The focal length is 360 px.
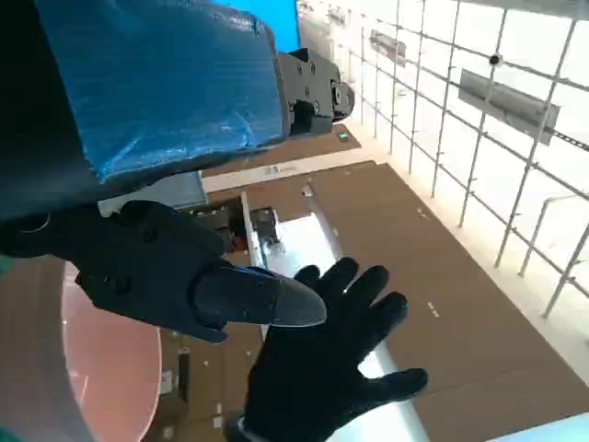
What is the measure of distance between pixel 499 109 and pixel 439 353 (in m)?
1.87

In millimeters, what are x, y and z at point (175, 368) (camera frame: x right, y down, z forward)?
(-647, 797, 1966)

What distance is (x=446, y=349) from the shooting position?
2133 mm

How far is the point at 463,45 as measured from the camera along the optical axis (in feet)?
9.62

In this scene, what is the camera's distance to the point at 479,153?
10.189ft

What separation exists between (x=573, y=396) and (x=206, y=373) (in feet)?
6.47

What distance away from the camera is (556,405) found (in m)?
1.84

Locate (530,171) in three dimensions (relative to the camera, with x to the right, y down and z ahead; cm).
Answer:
(176.7, -38.4, 266.4)

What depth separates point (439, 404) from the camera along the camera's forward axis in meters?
1.91

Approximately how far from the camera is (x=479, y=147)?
3.08 metres

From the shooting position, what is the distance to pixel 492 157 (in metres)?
2.98

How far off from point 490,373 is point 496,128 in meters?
1.88

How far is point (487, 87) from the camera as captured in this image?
9.100 ft

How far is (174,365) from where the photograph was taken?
6.523ft

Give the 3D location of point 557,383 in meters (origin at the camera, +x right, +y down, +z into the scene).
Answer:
(1.422, 0.863, 1.926)
